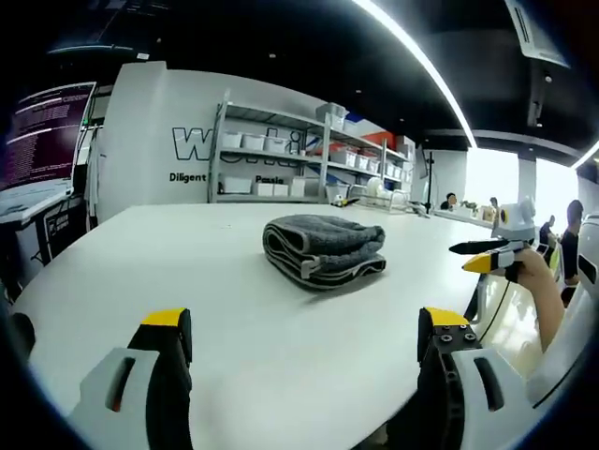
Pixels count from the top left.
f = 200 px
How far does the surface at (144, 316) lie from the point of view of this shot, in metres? Around 0.147 m.
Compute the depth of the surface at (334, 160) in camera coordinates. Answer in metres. Around 3.329 m.
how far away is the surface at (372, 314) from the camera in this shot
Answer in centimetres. Around 21.3 cm.
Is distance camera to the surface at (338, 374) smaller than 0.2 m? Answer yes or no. Yes.
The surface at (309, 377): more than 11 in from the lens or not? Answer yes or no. No.
